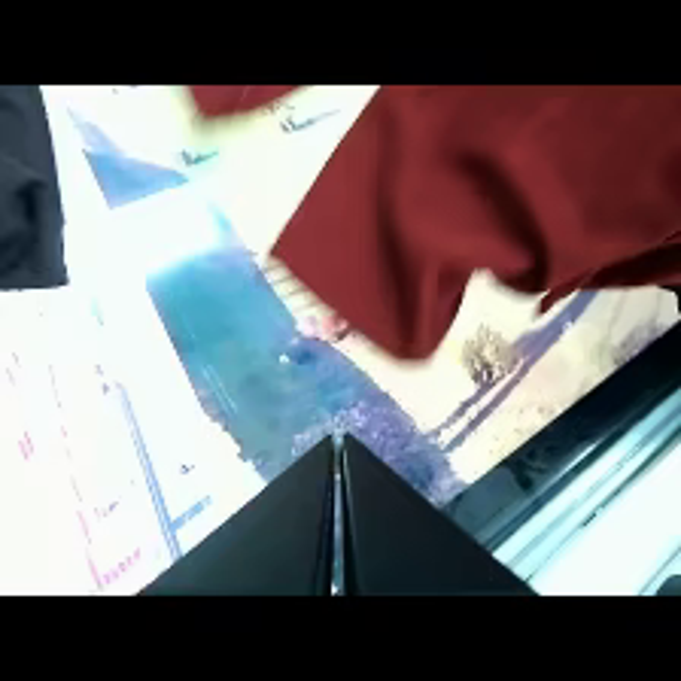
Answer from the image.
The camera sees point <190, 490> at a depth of 54.3 cm.
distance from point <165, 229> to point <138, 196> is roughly 3.5 cm
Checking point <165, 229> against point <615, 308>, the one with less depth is point <165, 229>.
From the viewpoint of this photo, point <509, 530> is 65.7 cm away.
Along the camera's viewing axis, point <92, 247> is 56.7 cm out.
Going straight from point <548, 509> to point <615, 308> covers 24.7 cm.
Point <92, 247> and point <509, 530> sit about 43.3 cm from each other.
